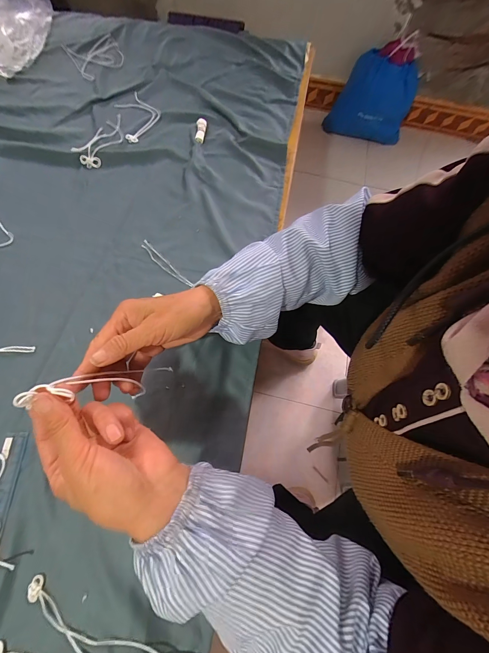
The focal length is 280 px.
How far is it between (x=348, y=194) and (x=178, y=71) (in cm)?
93.7

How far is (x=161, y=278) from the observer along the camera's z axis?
0.427 m

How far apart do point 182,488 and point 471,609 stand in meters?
0.189

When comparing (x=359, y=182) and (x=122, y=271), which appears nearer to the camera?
(x=122, y=271)

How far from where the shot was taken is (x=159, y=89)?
25.03 inches

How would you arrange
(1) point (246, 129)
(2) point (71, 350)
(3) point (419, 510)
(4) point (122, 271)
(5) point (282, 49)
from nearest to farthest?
(3) point (419, 510) < (2) point (71, 350) < (4) point (122, 271) < (1) point (246, 129) < (5) point (282, 49)

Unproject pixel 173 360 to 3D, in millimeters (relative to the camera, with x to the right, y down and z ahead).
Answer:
(-95, 45, 366)

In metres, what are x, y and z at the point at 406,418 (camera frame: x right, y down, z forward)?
(0.130, 0.074, 0.221)

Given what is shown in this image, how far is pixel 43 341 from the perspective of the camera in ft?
1.266

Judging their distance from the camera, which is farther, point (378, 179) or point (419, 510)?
point (378, 179)

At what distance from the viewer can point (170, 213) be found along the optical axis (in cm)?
48.5

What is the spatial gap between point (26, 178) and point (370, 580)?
2.500ft

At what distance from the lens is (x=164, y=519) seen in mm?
196

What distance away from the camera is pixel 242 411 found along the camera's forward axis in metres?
0.362

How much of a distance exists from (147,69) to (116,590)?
3.159ft

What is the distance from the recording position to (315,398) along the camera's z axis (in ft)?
2.800

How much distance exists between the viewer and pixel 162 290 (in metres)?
0.420

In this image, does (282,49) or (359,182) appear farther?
(359,182)

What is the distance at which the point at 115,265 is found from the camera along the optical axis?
1.449 feet

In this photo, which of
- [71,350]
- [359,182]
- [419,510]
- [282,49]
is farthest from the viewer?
[359,182]

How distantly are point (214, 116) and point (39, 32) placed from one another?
1.656 feet

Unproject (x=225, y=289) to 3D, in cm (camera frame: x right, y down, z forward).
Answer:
(-2.0, -4.0, 29.2)

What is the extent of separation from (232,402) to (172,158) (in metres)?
0.481
